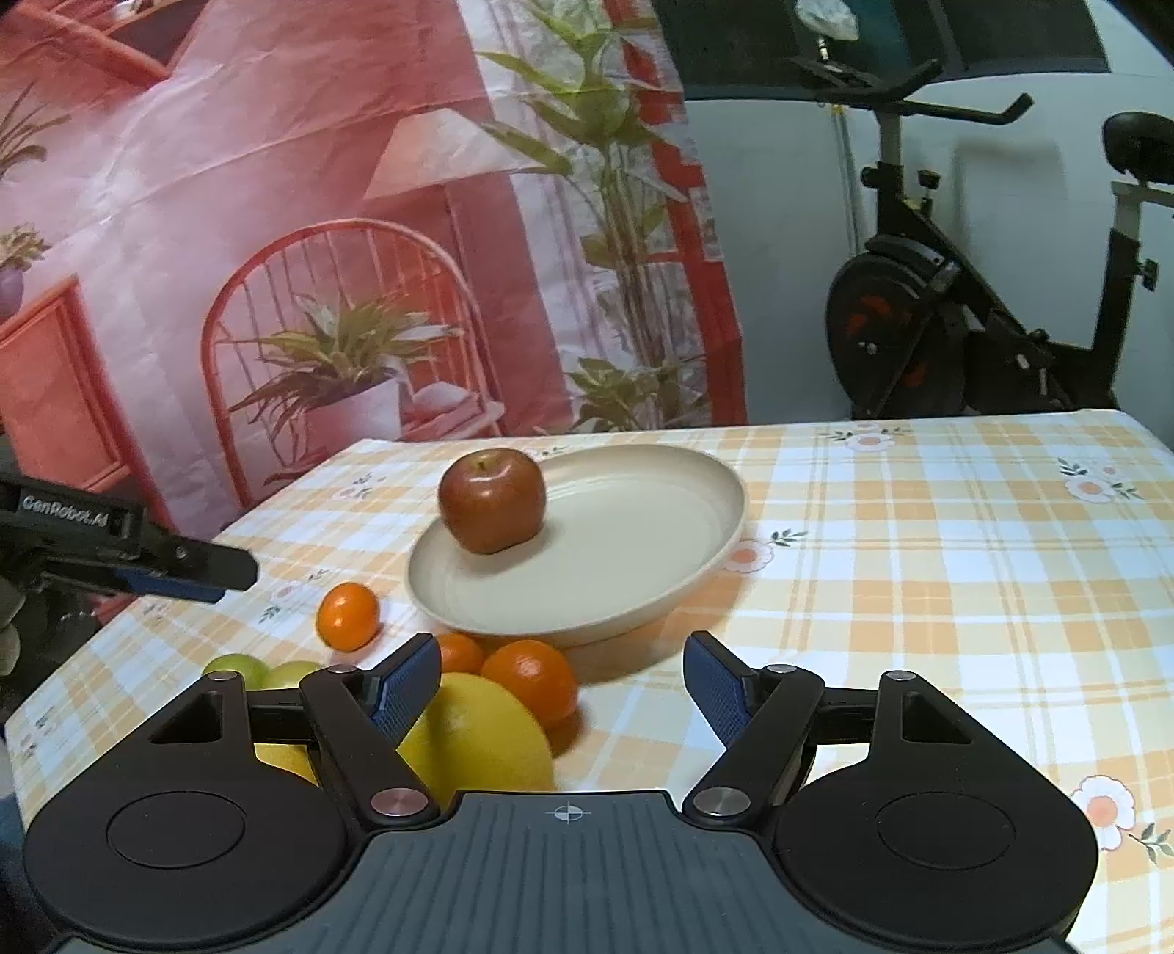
Question: In this image, is the apple seen at (491, 494) narrower than 10 cm? Answer in JSON.
Answer: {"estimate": true}

Question: Do you think the apple seen at (491, 494) or the orange seen at (527, 667) is closer to the camera? Answer in JSON.
Answer: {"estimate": "orange"}

Question: How do the exercise bike and the large lemon seen at (475, 737) compare, which is closer to the camera? Answer in JSON.
Answer: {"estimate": "large lemon"}

Question: Straight-line distance, the exercise bike seen at (923, 339) to the large lemon seen at (475, 737)? In cm, please. Answer in JSON.
Answer: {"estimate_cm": 123.9}

